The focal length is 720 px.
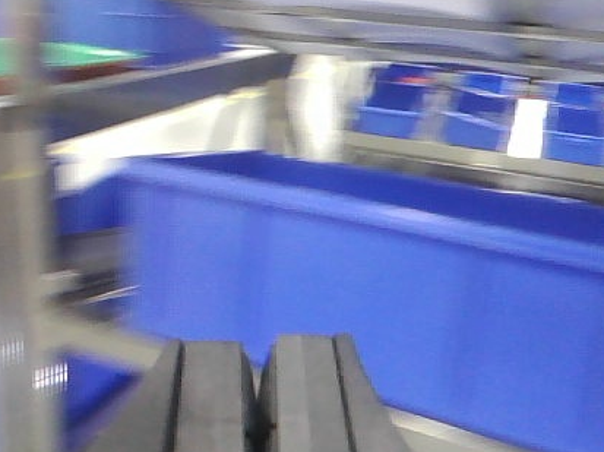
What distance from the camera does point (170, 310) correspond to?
2.243 ft

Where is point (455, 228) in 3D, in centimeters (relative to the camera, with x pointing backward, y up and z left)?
(-56.1, -0.2, -11.7)

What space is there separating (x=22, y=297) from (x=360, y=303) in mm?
390

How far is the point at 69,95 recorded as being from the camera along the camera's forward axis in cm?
77.5

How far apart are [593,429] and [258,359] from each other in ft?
0.892

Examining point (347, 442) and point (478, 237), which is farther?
point (478, 237)

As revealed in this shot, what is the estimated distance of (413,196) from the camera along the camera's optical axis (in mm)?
876

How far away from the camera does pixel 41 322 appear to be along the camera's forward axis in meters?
0.776

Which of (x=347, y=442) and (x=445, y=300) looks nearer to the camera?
(x=347, y=442)

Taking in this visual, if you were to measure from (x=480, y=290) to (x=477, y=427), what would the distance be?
4.49 inches

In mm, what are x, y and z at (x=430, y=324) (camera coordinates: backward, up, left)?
(-592, -79, -103)

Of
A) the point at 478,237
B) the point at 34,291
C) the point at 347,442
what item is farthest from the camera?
the point at 34,291

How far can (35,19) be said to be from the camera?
71.0 cm

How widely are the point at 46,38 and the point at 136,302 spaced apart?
0.288m

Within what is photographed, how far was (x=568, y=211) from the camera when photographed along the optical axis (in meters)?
0.830

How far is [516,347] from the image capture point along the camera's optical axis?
1.879 feet

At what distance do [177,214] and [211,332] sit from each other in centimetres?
11.5

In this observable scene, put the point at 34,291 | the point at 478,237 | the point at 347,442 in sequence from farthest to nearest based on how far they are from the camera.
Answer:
the point at 34,291
the point at 478,237
the point at 347,442

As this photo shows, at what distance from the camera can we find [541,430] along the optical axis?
581 millimetres

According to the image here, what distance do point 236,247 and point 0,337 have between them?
32.5 cm

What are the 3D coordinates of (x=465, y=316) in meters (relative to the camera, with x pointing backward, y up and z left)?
(-0.581, -0.071, -0.128)

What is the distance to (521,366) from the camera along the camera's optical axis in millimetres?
575

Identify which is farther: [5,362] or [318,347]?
[5,362]
